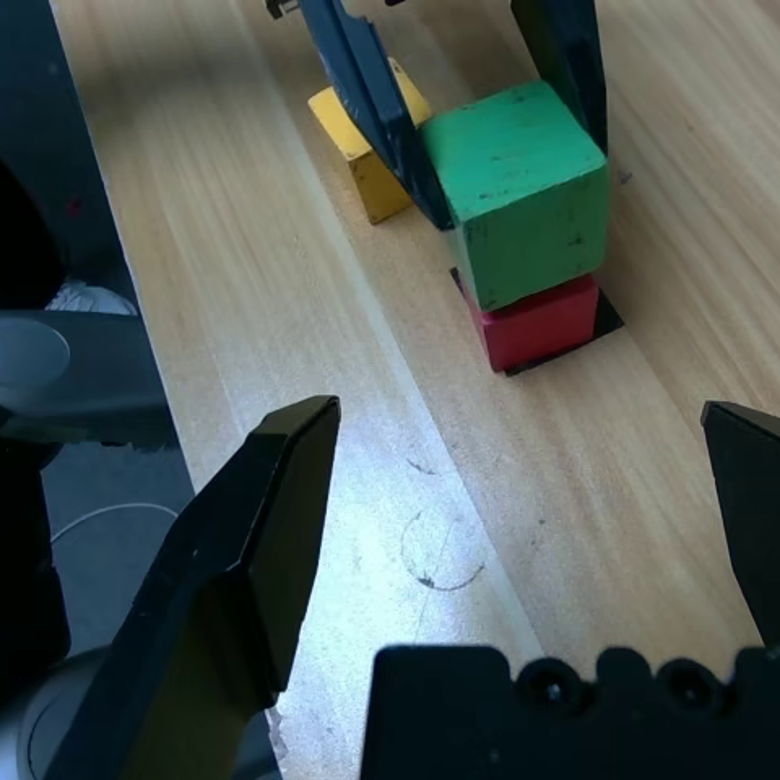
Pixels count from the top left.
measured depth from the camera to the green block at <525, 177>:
17.1cm.
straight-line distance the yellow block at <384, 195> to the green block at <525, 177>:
11.3cm.
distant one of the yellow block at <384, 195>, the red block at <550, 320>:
The yellow block.
